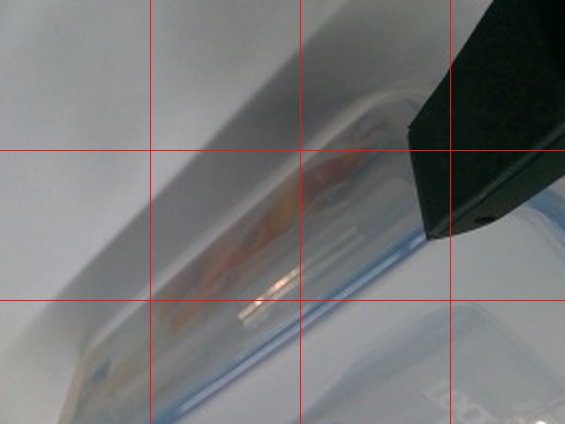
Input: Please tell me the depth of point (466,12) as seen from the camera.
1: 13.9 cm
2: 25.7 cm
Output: 1: 13.9 cm
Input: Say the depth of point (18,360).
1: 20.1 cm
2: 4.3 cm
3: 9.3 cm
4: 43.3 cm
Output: 1: 20.1 cm
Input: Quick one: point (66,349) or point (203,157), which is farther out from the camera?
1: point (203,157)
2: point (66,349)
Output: 2: point (66,349)
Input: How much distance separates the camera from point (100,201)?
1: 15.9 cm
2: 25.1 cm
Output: 1: 15.9 cm
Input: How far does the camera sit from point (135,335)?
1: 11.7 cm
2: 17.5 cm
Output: 2: 17.5 cm
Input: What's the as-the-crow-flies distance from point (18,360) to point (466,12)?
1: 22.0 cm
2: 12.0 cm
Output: 1: 22.0 cm
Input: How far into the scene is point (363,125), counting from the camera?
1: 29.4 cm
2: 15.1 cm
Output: 2: 15.1 cm
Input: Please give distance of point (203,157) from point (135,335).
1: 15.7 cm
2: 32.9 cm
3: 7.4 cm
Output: 3: 7.4 cm
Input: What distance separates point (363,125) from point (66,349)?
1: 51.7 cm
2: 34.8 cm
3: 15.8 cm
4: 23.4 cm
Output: 3: 15.8 cm
